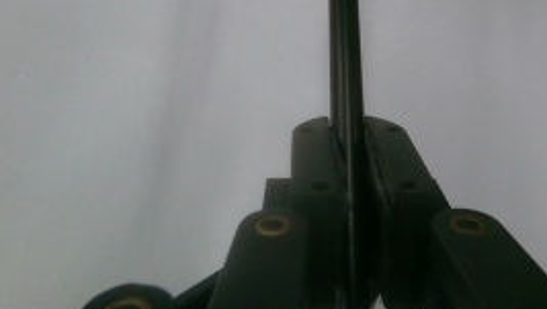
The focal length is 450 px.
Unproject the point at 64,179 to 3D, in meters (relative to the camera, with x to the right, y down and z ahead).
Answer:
(-0.073, 0.008, 0.161)

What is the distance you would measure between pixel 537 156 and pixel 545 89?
0.114 feet

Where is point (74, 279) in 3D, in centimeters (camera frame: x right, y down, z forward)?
(-6.4, 4.0, 15.1)

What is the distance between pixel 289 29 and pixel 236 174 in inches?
2.72

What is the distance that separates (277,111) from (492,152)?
92 mm

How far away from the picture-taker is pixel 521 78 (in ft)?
0.63

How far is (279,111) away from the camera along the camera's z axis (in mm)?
178

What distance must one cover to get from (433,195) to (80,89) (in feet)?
0.47

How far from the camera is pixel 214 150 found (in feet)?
0.56

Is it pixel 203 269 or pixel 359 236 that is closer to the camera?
pixel 359 236

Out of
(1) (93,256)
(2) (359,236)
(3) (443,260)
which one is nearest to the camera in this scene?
(3) (443,260)

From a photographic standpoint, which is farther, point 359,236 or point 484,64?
point 484,64

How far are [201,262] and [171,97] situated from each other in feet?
0.21

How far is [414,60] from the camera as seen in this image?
0.19 meters

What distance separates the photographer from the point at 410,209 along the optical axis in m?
0.08

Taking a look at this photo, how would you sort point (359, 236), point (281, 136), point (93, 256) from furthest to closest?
point (281, 136), point (93, 256), point (359, 236)

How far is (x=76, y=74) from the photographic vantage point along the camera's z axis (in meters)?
0.17

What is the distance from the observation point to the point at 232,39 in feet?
0.61

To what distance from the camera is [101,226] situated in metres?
0.16

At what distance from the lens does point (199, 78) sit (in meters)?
0.18

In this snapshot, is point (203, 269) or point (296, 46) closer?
point (203, 269)

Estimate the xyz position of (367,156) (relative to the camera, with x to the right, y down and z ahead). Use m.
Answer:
(0.021, 0.000, 0.098)

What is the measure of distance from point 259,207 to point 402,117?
7.1 cm
